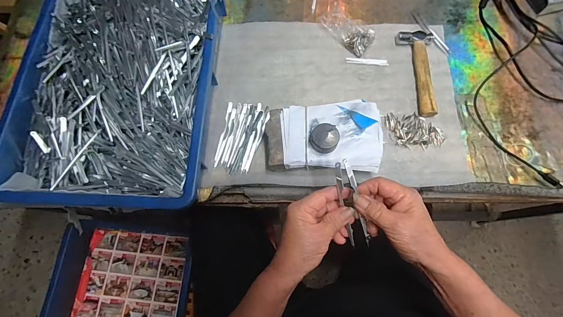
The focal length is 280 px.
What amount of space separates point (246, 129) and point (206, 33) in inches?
6.04

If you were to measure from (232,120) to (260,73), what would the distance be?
0.314ft

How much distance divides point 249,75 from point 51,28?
0.310m

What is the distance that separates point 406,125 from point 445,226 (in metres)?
0.617

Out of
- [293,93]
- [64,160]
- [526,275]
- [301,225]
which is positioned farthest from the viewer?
[526,275]

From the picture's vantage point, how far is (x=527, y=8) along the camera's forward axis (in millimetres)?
506

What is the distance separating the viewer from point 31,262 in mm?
869

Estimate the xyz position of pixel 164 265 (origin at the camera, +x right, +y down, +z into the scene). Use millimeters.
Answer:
(-266, 245, 646)

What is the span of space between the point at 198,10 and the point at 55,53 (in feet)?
0.717

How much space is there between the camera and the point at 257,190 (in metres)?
0.433

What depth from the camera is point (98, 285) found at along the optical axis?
63.0 centimetres

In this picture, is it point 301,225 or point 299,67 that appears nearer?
point 301,225

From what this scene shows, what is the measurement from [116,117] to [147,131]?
46 mm

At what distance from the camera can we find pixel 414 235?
0.945ft

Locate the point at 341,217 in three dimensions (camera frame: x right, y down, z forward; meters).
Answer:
(0.068, 0.067, 0.323)

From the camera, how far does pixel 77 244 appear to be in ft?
2.023

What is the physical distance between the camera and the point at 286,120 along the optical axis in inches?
16.45

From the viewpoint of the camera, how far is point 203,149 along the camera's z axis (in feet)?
1.456

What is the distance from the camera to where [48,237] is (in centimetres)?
92.5

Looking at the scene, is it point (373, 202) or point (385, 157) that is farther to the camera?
point (385, 157)

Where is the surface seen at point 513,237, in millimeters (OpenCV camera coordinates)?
(727, 246, 887)

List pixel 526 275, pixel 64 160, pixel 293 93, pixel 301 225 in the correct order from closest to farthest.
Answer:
pixel 301 225 < pixel 64 160 < pixel 293 93 < pixel 526 275

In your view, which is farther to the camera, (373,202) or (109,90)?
(109,90)
